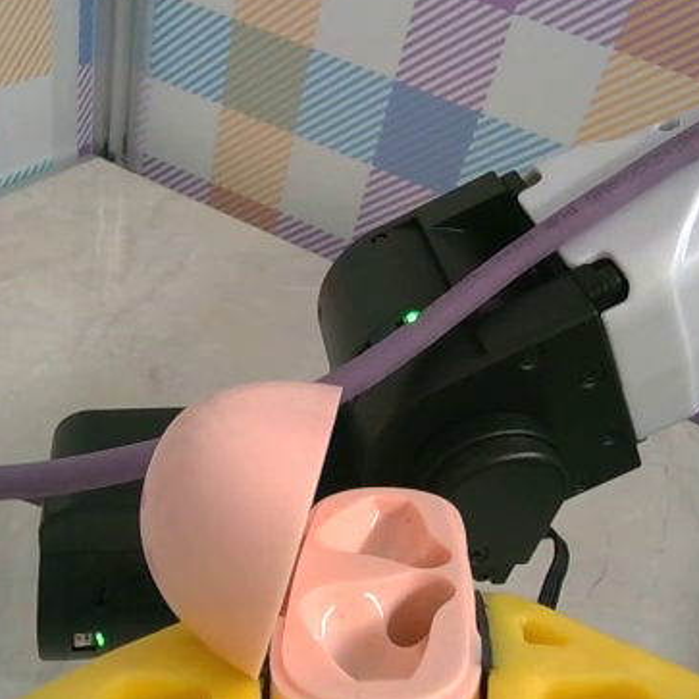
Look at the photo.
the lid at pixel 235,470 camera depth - 70 mm
